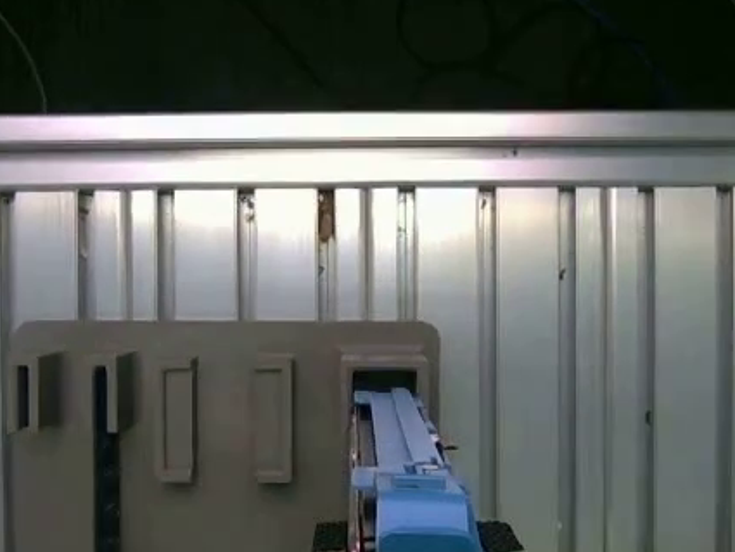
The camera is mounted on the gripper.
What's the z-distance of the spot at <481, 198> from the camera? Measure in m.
0.349 meters.
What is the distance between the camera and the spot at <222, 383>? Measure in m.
0.333 meters.
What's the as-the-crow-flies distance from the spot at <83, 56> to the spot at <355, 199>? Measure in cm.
99.4 centimeters.
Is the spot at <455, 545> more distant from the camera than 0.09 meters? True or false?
True.
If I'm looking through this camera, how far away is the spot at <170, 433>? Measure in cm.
32.6 centimeters.
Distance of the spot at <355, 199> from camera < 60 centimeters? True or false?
True.
